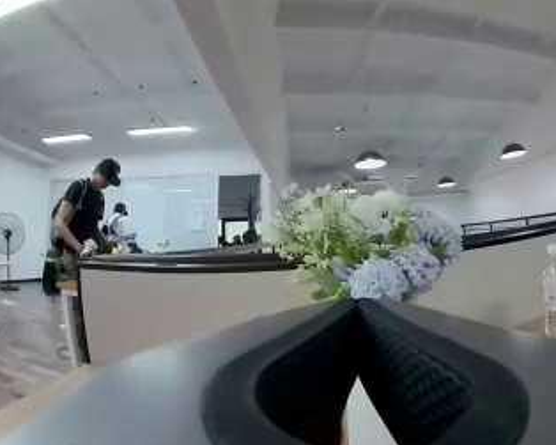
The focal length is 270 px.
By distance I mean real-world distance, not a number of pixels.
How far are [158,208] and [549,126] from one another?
785.8cm

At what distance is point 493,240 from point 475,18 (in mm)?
3684

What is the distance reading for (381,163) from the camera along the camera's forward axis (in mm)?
3916

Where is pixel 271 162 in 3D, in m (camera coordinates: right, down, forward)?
(-0.110, -0.883, 3.960)

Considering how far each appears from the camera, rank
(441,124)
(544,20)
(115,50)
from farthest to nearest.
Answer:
(441,124) → (115,50) → (544,20)

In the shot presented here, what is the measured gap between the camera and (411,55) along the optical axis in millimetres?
3078

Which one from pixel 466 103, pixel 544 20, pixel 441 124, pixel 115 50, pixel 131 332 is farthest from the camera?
pixel 441 124

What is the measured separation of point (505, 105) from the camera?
3.716m

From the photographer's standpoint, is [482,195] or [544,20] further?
[482,195]

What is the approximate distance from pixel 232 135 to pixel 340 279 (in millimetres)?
5265

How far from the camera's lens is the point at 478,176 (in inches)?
203.64

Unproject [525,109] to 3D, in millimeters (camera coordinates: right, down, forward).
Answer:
(5109, -2248, 3704)

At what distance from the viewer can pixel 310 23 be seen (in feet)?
8.735

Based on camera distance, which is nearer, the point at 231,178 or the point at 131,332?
the point at 131,332

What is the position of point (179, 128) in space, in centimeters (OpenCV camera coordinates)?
(-167.2, -148.0, 431.5)

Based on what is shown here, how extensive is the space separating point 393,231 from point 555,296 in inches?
18.91

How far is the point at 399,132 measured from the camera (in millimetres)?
5139

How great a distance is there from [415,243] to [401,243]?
12 mm

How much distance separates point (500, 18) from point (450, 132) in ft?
10.059

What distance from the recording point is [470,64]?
3.024 m

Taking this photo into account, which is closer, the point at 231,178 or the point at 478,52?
the point at 478,52

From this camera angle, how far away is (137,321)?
24.16 inches

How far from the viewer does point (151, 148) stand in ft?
17.115
